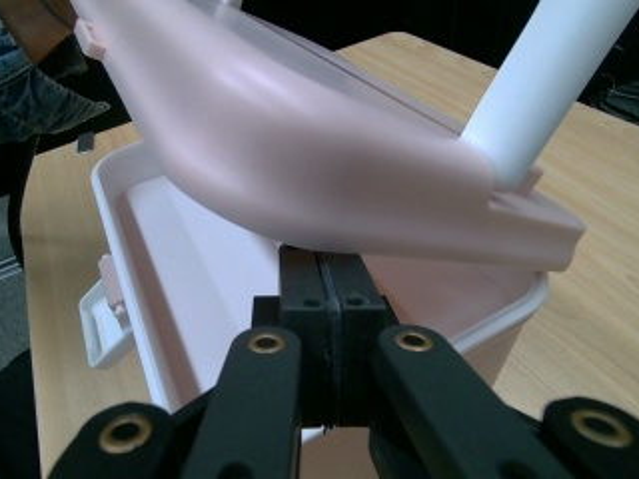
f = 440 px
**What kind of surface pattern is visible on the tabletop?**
Light wood grain

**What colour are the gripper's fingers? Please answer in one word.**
Black

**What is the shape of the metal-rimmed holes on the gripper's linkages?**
The metal-rimmed holes are round.

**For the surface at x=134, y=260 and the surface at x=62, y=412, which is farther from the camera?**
the surface at x=62, y=412

